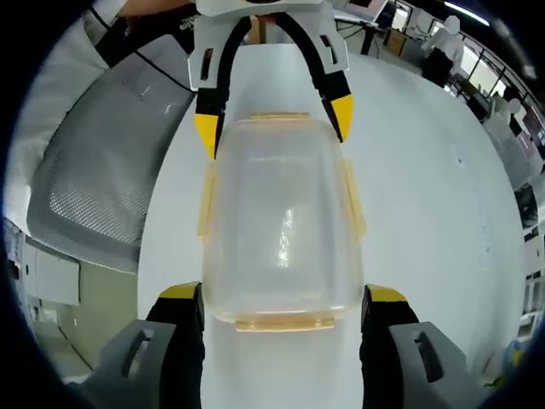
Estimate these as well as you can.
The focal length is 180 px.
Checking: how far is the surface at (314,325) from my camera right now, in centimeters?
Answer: 9 centimeters
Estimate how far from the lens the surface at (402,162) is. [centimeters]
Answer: 23 centimeters
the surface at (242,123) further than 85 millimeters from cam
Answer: yes
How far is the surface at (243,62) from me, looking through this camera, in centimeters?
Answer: 36 centimeters
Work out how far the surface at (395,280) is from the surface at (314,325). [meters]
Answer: 0.13 meters
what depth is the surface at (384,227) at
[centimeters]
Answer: 19 centimeters
